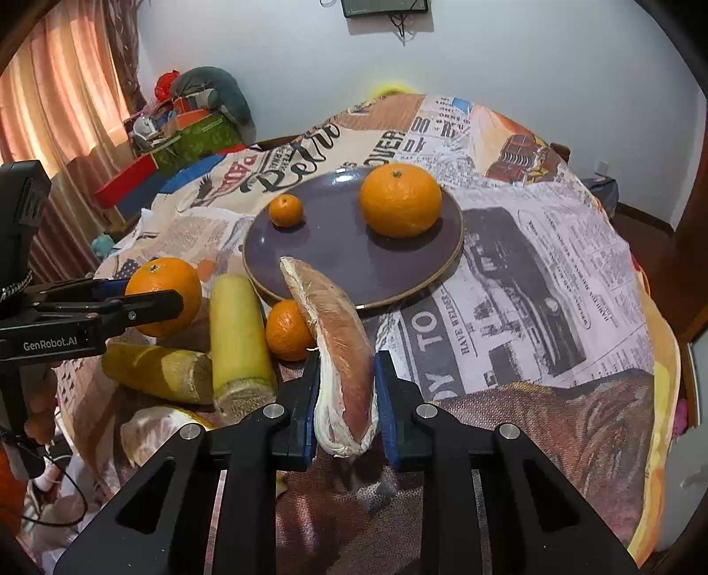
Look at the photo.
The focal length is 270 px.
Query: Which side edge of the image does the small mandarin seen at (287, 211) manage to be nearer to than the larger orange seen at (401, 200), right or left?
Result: Left.
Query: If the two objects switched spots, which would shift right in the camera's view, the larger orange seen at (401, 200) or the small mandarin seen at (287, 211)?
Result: The small mandarin.
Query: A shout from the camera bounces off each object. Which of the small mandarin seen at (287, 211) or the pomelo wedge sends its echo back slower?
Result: The small mandarin.
